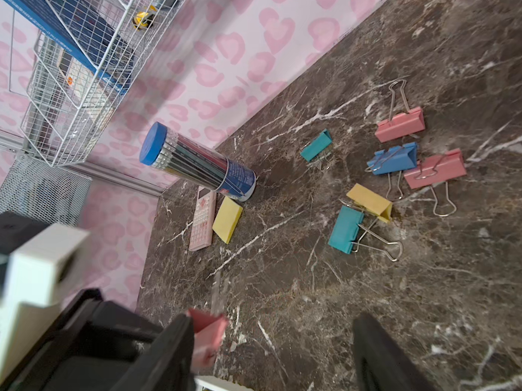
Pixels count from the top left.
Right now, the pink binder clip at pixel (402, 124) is 0.28 metres from the gripper tips.
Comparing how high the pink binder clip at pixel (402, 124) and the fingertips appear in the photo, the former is higher.
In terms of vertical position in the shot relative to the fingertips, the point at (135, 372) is further down.
